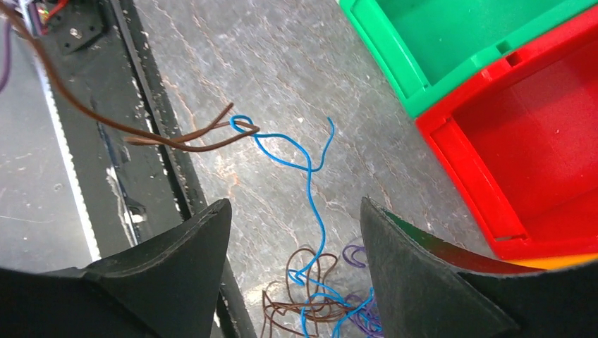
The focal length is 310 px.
The left-right offset of the green tray at (432, 39) with respect to the end effector is 0.120m to the right.
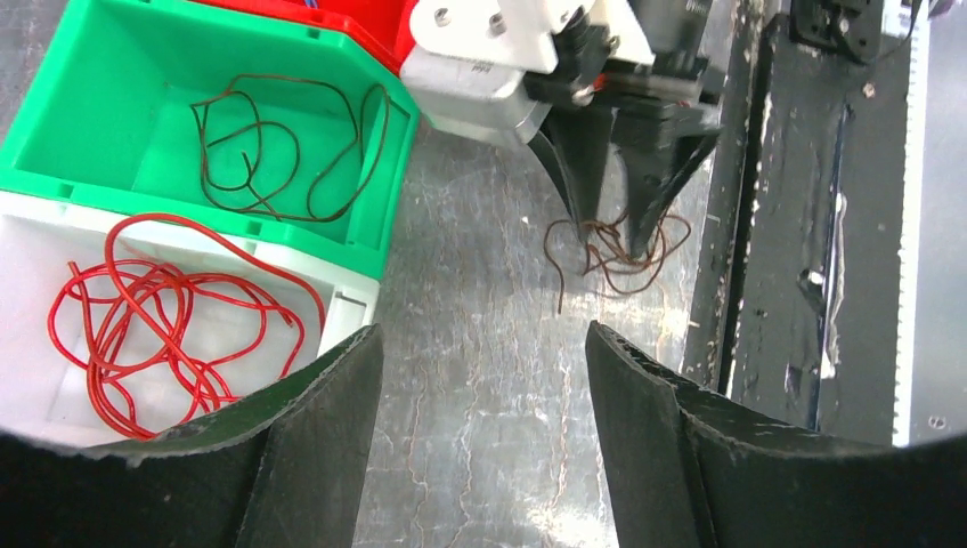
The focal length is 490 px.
The left-right offset of the green tray at (102, 147) with respect to the end effector is 0.220m to the left.
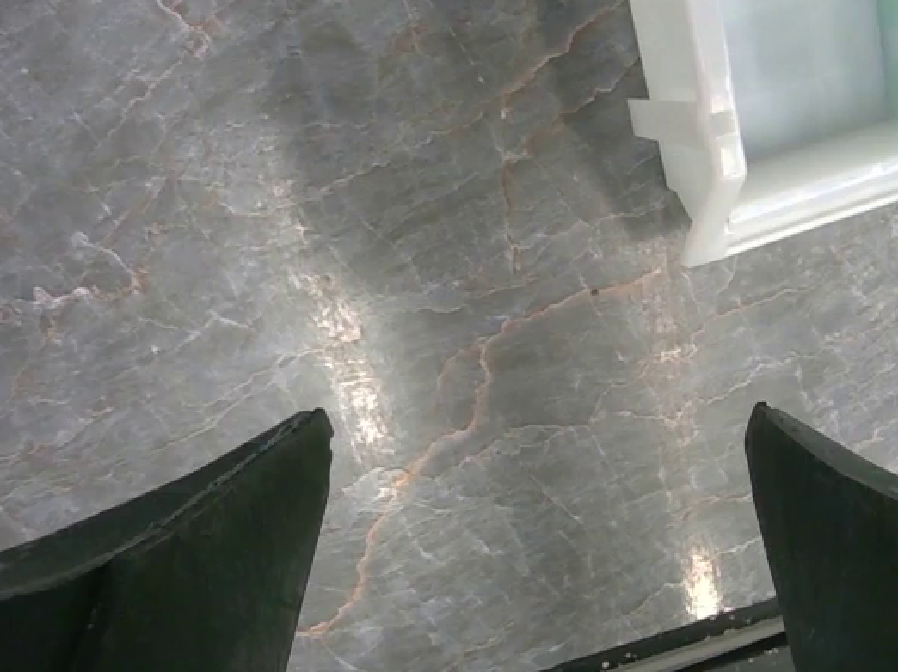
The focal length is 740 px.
The left-right offset of the white bin at (854, 42) with respect to the end effector is 0.125m to the right.
